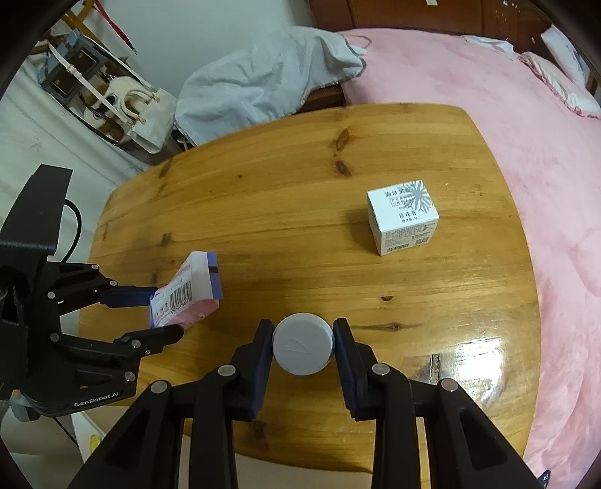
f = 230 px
Q: Which is at less depth: the pale grey cloth or the white printed box?
A: the white printed box
Q: Measure the width of the white bottle from the image.
A: roughly 2.4 cm
Q: Would you say the table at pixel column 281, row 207 or the white bottle is farther from the camera?
A: the table
